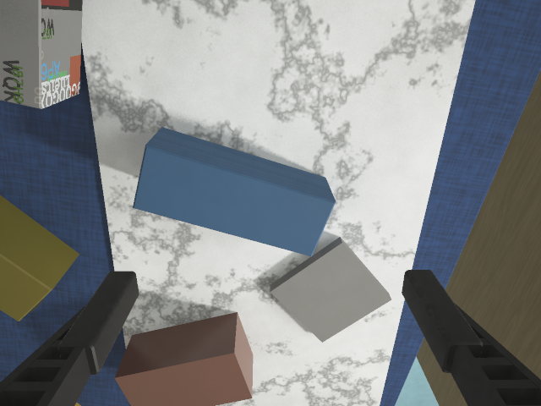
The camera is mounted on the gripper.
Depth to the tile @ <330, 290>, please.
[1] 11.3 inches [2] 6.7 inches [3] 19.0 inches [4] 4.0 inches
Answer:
1
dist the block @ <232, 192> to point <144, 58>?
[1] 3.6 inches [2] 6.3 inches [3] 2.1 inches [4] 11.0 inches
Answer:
1
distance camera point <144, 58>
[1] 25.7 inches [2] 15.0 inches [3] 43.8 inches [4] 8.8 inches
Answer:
4
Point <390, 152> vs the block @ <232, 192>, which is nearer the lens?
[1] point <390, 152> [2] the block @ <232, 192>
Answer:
2
